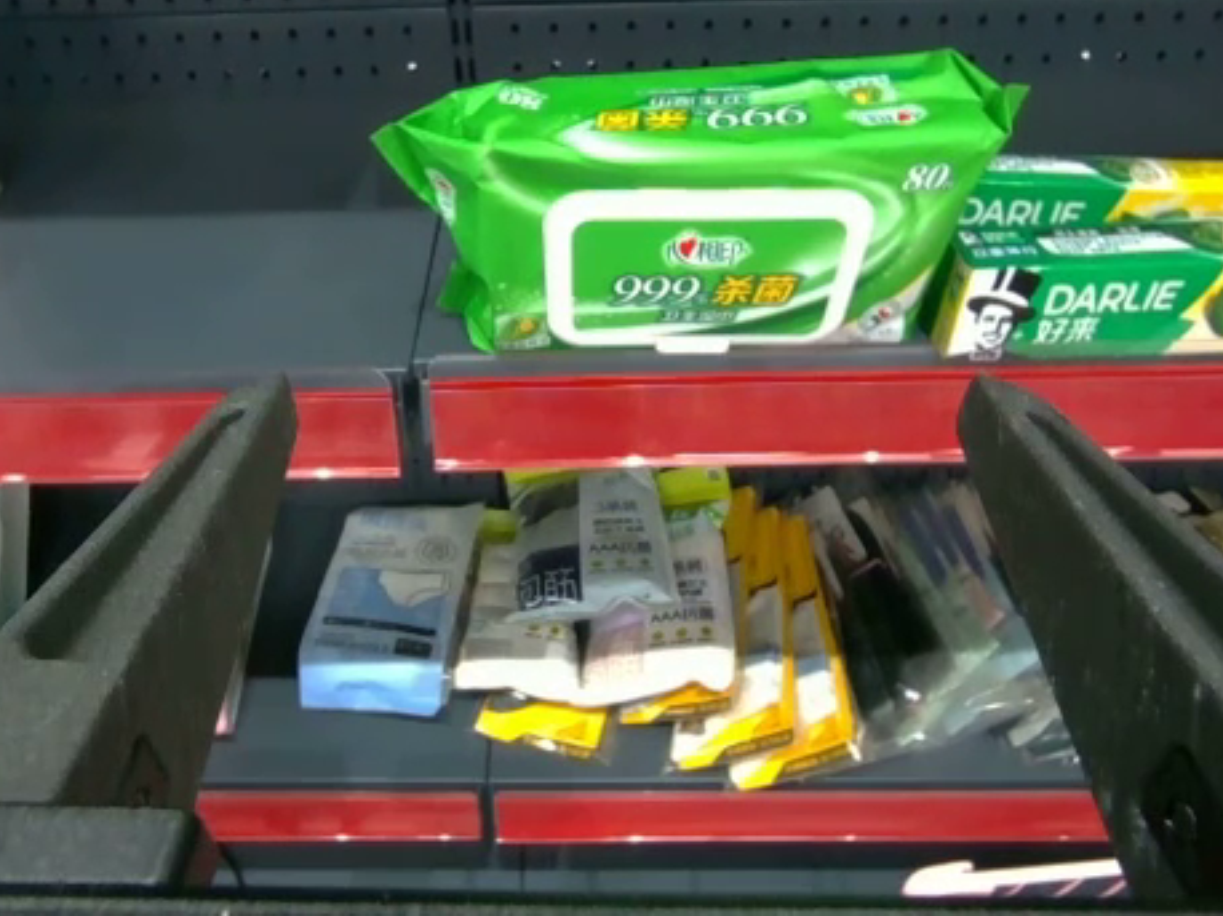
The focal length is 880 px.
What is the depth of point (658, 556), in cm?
69.9
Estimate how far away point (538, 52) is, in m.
0.578
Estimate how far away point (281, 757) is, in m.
0.692
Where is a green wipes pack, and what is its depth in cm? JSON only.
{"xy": [698, 209], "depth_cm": 31.8}
